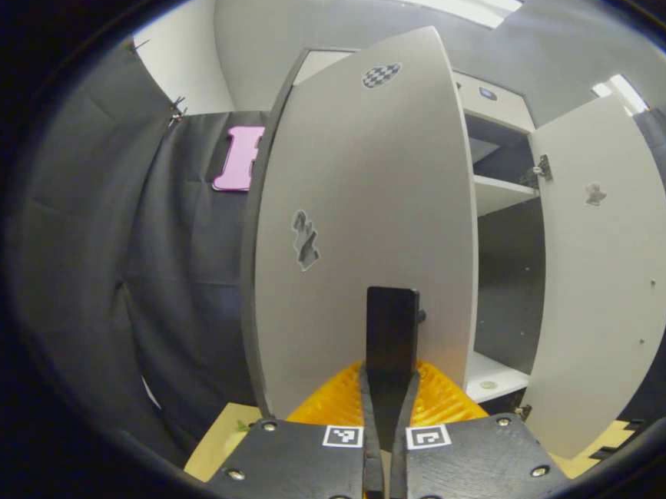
Input: Say the depth of the spot at pixel (258, 374). Roughly is fine.
Output: About 284 mm.
Input: Find the depth of the spot at pixel (512, 337). Roughly is fine.
Output: About 374 mm.
Input: So which is further, the spot at pixel (225, 212) or the hinge at (538, 173)?
Output: The spot at pixel (225, 212).
Input: Let me know the depth of the shoe cabinet at (501, 194). Roughly is fine.
Output: About 354 mm.
